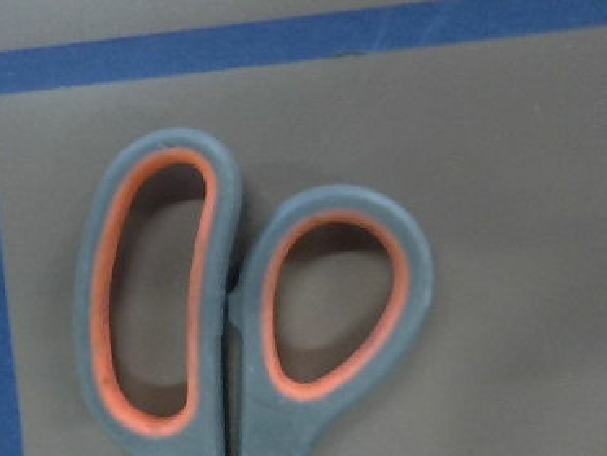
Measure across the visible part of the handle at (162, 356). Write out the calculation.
Real size ≈ 3.4 cm
Edge pixels: (76, 353), (219, 358)
Size in the image = √((219 − 76)² + (358 − 353)²) = 143 px
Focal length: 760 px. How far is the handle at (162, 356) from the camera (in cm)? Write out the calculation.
Depth = focal length × real size ÷ size in the image = 760 × 3.4 ÷ 143 = 18.1 cm
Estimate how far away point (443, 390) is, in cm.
17.3
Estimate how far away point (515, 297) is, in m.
0.170
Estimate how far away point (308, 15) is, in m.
0.172
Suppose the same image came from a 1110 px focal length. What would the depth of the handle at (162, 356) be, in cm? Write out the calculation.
Depth = focal length × real size ÷ size in the image = 1110 × 3.4 ÷ 143 = 26.4 cm
